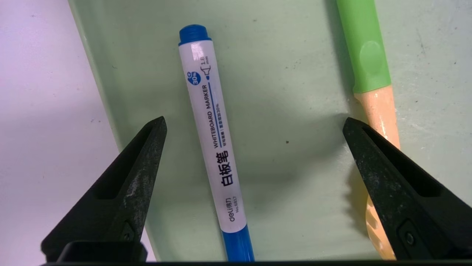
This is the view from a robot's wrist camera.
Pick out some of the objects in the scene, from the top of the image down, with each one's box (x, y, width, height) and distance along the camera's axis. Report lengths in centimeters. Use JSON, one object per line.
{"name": "pale green tray", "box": [70, 0, 371, 261], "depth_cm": 11.8}
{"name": "green orange utensil", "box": [337, 0, 63, 259], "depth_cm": 10.7}
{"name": "blue white whiteboard marker", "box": [179, 25, 75, 237], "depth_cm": 10.5}

